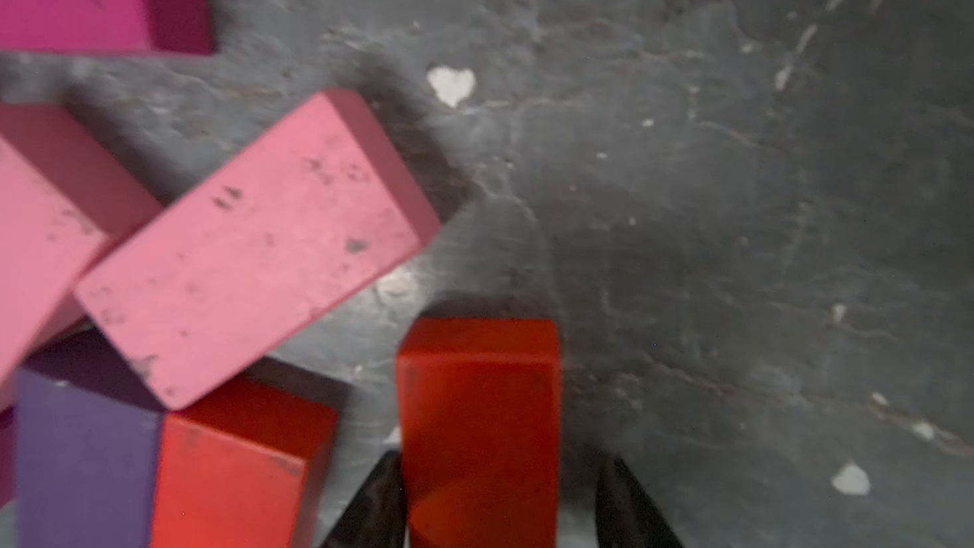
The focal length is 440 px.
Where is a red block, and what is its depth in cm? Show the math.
Location: (479, 369)
Edge pixels: (403, 467), (557, 467)
Size in pixels = 557 − 403 = 154 px
Physical size ≈ 2.9 cm
Distance from the camera = focal length × physical size ÷ size in pixels = 440 × 2.9 ÷ 154 = 8.3 cm
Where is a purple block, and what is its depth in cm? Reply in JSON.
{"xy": [87, 410], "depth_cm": 8.7}
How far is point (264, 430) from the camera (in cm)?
8.9
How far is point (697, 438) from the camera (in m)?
0.096
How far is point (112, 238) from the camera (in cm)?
8.0
